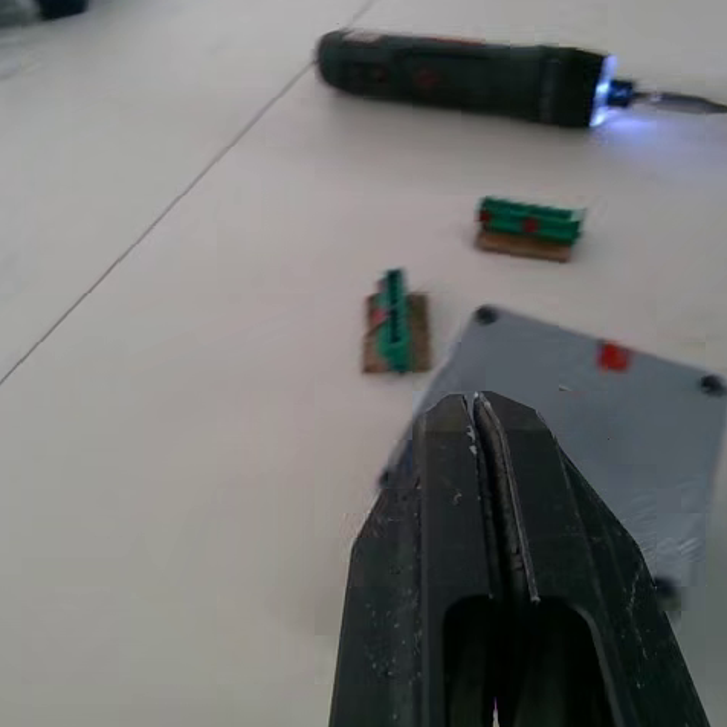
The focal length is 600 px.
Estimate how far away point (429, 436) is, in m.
0.07
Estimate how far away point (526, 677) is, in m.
0.06
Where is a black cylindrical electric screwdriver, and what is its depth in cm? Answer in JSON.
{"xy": [553, 84], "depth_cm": 29.2}
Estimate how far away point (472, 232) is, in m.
0.27
